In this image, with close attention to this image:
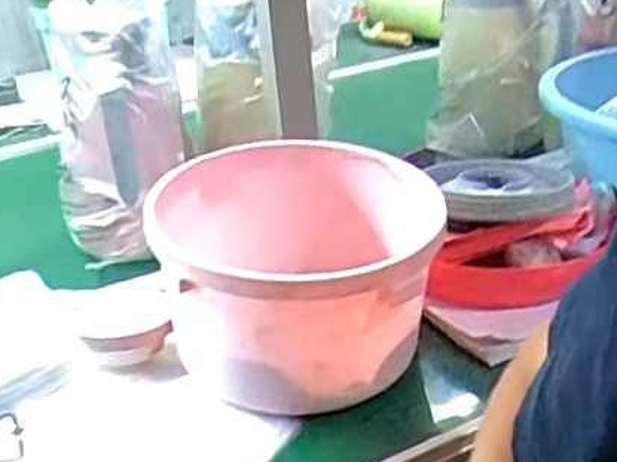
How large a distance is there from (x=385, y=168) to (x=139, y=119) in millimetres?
247

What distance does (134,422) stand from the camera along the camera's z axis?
692 millimetres

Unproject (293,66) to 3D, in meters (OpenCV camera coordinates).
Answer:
(-0.014, -0.158, 0.821)

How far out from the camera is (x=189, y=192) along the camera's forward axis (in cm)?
67.9

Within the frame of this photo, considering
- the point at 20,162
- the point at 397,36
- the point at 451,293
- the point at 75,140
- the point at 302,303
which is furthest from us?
the point at 397,36

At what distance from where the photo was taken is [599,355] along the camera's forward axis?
1.111ft

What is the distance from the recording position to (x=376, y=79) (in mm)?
1378

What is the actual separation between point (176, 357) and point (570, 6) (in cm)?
66.4

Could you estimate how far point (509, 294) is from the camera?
2.341 feet

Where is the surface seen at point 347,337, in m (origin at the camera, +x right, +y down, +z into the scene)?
(0.027, 0.074, 0.582)

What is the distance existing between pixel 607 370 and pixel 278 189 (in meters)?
0.412

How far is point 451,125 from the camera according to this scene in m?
1.082

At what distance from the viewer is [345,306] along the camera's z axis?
56.5cm

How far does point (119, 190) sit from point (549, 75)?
1.549 feet

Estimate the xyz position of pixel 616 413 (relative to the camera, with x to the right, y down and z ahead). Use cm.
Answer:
(11.6, 6.9, 31.9)

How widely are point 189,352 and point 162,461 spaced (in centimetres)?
11.0

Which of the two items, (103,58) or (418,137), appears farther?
(418,137)

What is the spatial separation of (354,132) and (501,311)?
628 mm

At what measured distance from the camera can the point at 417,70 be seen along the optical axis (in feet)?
4.693

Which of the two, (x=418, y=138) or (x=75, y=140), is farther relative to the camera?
(x=418, y=138)

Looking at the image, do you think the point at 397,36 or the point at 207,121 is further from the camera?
the point at 397,36

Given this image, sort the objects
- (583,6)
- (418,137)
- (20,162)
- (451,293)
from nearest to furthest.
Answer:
(451,293), (583,6), (20,162), (418,137)

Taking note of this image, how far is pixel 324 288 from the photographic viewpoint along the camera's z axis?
54.7 cm
